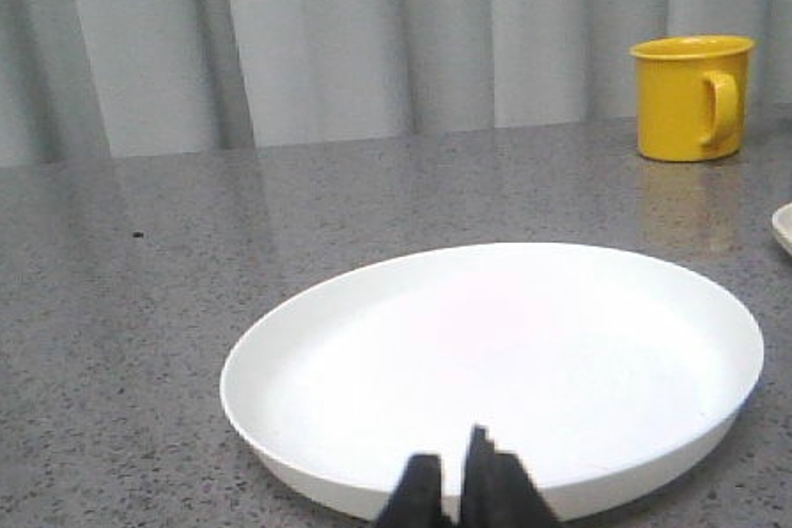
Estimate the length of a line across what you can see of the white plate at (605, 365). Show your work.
True span ~ 17.3 cm
Opposite edges: (222, 380), (755, 380)
Apparent span = 755 - 222 = 533 px
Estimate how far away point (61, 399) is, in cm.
33.6
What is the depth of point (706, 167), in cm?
55.7
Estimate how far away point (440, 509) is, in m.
0.110
